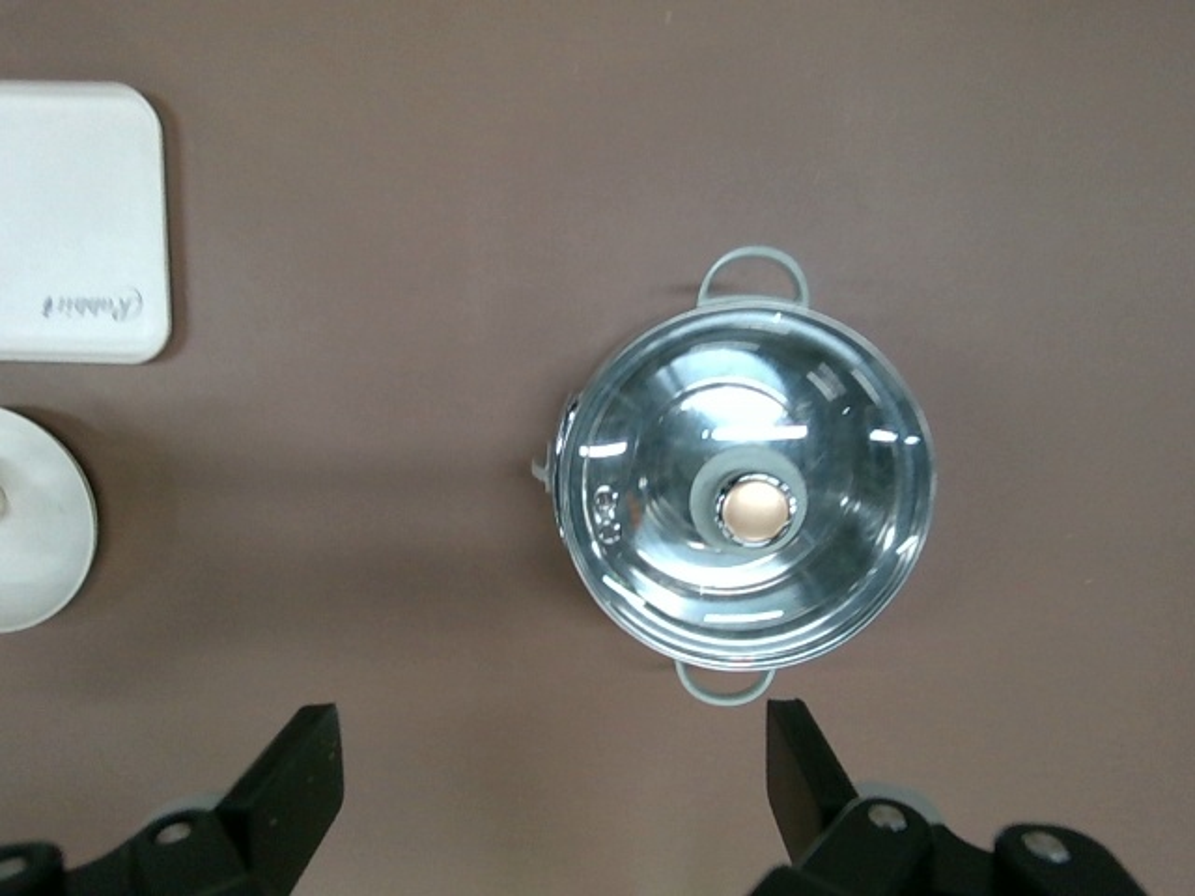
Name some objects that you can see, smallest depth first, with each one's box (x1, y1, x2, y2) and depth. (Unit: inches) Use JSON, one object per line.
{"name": "pot with glass lid", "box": [534, 246, 935, 706], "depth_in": 16.4}
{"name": "white plastic box", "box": [0, 82, 170, 364], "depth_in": 23.4}
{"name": "white round lid", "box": [0, 409, 97, 633], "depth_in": 24.2}

